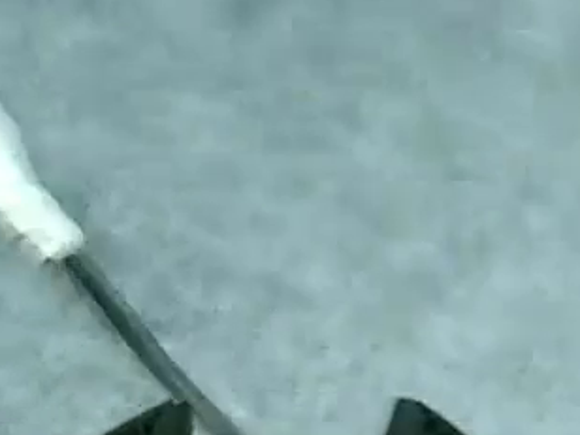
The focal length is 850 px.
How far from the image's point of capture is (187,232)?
183 millimetres

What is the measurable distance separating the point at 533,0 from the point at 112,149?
0.086 m

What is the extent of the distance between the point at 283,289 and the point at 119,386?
49mm

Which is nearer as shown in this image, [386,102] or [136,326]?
[386,102]

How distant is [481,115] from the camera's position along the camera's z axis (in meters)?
0.169

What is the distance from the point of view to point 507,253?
0.595 feet

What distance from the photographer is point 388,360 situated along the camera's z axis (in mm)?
195

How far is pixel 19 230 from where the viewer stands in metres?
0.185

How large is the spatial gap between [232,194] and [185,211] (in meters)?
0.011

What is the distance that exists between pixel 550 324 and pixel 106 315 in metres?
0.100

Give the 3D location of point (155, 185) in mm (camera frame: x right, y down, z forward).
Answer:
(-28, -7, 179)

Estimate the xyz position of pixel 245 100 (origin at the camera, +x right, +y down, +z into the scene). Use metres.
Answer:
(-0.009, -0.023, 0.170)

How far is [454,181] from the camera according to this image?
0.573 ft

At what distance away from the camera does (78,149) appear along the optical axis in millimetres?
176

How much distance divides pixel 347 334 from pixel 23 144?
0.269 feet

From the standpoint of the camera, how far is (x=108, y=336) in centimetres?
19.6

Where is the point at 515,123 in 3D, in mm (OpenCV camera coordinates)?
(44, -18, 169)

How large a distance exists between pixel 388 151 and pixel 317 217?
0.068 feet

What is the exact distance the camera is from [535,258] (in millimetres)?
182

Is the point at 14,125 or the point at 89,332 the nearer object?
the point at 14,125

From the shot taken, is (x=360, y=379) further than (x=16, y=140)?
Yes
